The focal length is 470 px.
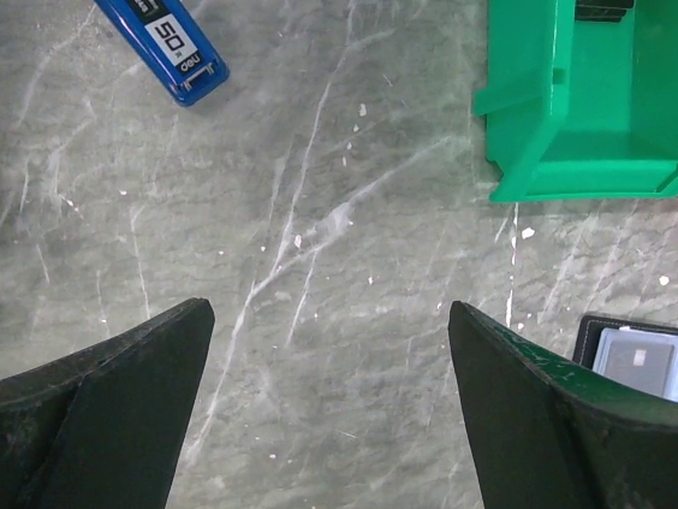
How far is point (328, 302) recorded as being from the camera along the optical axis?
0.278 m

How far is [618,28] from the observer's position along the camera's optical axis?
0.287 m

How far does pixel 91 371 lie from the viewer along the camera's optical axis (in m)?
0.089

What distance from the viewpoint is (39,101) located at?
237 mm

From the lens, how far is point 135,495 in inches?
4.18

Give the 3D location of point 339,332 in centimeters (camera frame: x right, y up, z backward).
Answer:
(0.0, -4.7, -28.1)

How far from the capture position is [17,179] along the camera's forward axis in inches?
9.45

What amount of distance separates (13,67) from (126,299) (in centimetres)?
12.7

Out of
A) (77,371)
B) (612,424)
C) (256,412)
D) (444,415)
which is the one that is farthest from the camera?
(444,415)

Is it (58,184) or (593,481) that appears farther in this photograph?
(58,184)

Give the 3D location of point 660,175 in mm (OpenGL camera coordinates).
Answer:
(182, 45, -260)

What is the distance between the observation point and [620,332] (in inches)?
12.13

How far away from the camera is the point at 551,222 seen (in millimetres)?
298

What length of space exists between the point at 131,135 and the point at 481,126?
19.8 cm

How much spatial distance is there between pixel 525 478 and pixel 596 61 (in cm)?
28.2

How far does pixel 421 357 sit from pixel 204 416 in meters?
0.134

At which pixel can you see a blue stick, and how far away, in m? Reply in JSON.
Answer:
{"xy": [148, 28], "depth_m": 0.207}

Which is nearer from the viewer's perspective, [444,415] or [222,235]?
[222,235]
